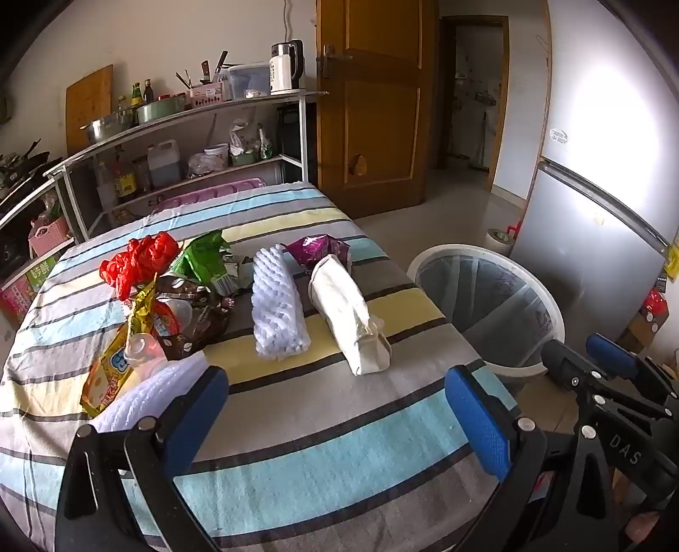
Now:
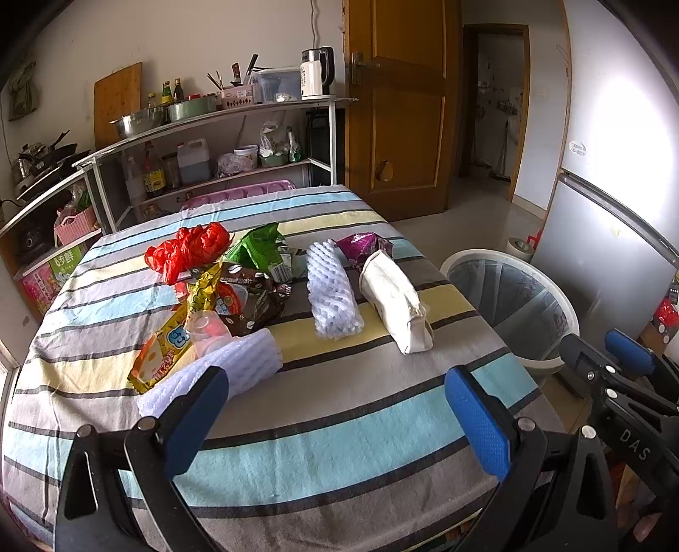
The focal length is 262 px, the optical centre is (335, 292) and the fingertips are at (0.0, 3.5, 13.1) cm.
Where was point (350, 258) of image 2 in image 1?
[302, 264]
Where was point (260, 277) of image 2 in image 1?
[202, 291]
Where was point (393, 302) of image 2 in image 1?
[340, 317]
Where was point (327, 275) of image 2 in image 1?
[271, 287]
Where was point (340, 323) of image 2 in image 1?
[283, 342]
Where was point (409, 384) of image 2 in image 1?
[360, 410]
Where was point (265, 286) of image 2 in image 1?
[209, 301]
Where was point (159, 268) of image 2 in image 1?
[113, 283]
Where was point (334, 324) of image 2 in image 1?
[276, 343]
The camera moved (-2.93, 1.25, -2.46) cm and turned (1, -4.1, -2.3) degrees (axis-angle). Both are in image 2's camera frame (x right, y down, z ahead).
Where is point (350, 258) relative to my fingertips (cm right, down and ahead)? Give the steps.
Same point in image 1: (302, 264)
Lens distortion: small
Without the rotation = (302, 264) rotated by (-1, 4.1, 2.3) degrees = (322, 268)
Shift in x = 322 - 350 = -28 px
Pixels from centre = 322 - 335 = -13 px
Depth = (focal length × move right - pixels from centre × move ahead) / shift = (262 × (-2.93) - (-13) × (-2.46)) / (-28) = (-767.66 - 31.98) / (-28) = -799.64 / (-28) = 28.6 cm
Right of the camera = (x - centre x) × depth / focal length = (350 - 335) × 28.6 / 262 = 1.6 cm
Down from the camera = (y - centre y) × depth / focal length = (258 - 292) × 28.6 / 262 = -3.7 cm
Offset = (right, down, depth) - fingertips = (1.6, -3.7, 28.6) - (0.0, 3.5, 13.1) = (1.6, -7.2, 15.5) cm
If I closed now, would that point be between the fingertips? no
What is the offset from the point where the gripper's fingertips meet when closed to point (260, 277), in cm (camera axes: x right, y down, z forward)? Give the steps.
Same point in image 1: (202, 291)
Lens distortion: too large to triangulate
Estimated depth ≈ 23.6 cm
Right of the camera ≈ -7.0 cm
Down from the camera ≈ -1.4 cm
Offset = (right, down, depth) - fingertips = (-7.0, -1.4, 23.6) - (0.0, 3.5, 13.1) = (-7.0, -4.9, 10.5) cm
If I closed now, would that point be between the fingertips? no
